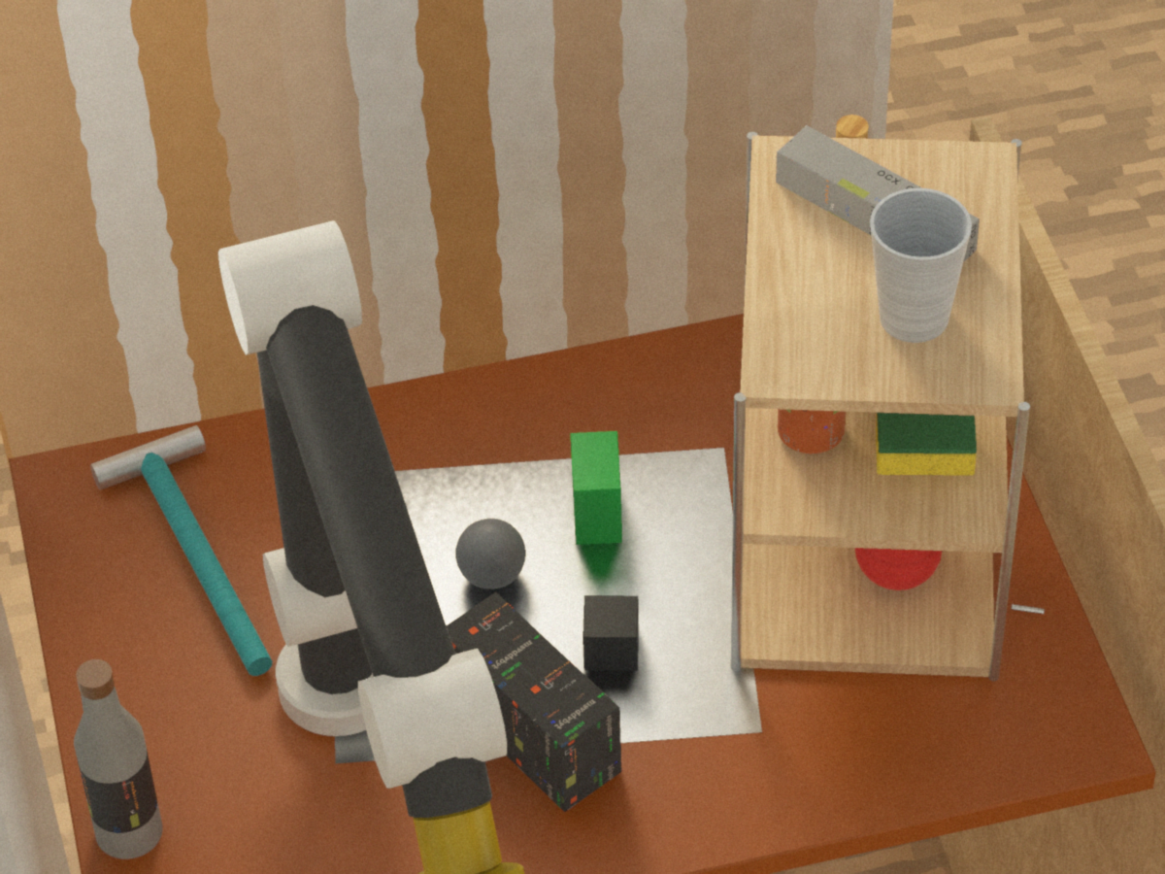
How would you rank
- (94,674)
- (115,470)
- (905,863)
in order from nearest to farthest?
(94,674)
(115,470)
(905,863)

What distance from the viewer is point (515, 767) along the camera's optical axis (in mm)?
3000

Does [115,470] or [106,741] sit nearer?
[106,741]

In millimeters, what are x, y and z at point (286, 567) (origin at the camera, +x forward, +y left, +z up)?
(2911, 259, -114)

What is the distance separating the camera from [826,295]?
2.864 metres

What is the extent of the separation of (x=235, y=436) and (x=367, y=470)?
71.2cm

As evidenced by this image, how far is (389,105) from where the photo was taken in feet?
10.900

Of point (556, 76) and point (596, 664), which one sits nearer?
point (596, 664)

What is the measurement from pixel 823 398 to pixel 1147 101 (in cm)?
221.4

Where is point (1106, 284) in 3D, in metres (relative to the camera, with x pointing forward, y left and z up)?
(4.618, -0.728, 0.212)

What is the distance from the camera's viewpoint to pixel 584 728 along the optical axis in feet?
9.530

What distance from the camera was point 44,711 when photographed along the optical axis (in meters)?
4.174

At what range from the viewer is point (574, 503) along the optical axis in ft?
10.246

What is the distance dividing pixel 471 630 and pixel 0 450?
1.643 metres

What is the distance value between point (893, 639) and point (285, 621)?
1.872 ft

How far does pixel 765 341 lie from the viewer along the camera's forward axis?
9.285ft

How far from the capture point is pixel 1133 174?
4.760 metres
